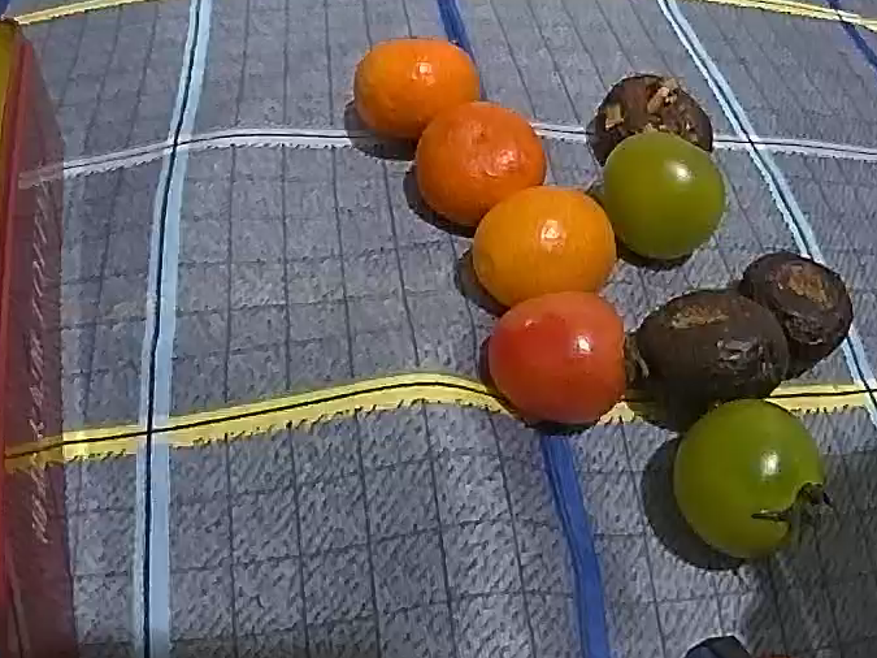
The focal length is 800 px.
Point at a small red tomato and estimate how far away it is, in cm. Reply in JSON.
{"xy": [554, 355], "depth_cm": 17.7}
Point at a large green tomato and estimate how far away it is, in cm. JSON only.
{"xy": [661, 191], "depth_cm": 20.0}
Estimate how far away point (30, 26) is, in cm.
31.1
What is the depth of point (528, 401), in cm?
18.4
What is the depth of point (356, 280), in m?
0.221
